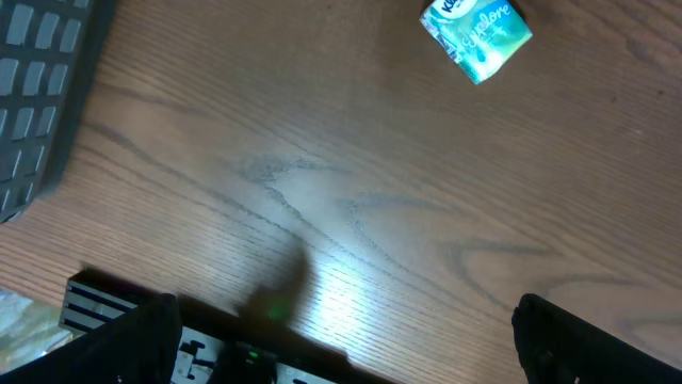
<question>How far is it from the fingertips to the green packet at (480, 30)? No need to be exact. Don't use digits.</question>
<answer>Ten inches</answer>
